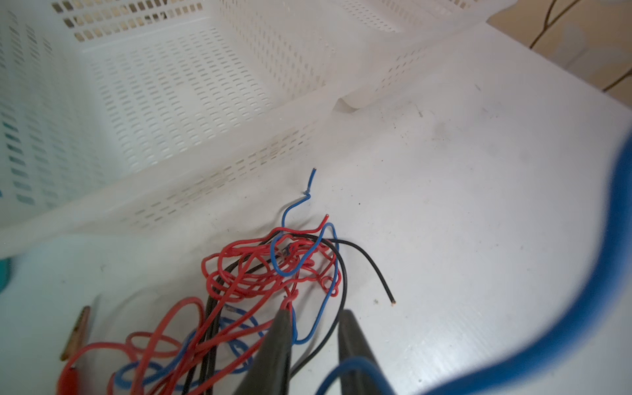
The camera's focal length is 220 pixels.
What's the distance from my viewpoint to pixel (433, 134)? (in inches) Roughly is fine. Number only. 11
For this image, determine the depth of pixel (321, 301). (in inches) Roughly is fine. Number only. 8
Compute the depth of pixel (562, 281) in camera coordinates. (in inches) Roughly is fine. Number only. 8
